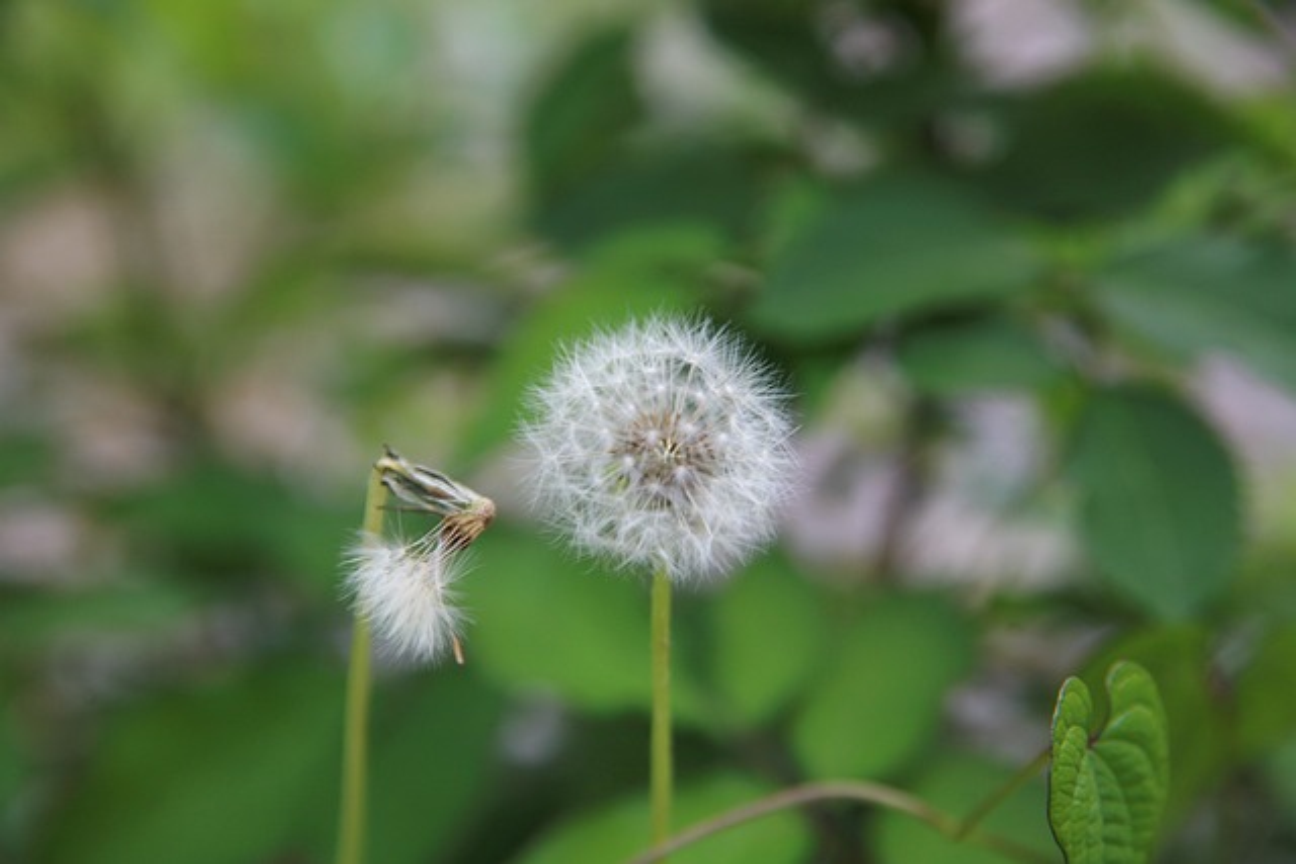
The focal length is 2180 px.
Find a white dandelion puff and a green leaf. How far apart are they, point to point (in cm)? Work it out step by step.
White dandelion puff: pixel (661, 448), depth ≈ 33.5 cm
Green leaf: pixel (889, 260), depth ≈ 45.9 cm
Difference in the image plane ≈ 6.3 cm
Depth difference = 45.9 - 33.5 = 12.4 cm
Straight-line distance = sqrt(difference in the image plane^2 + depth difference^2) = sqrt(6.3^2 + 12.4^2) = 13.9 cm
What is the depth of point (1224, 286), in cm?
44.3
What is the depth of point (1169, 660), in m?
0.39
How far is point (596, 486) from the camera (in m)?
0.34
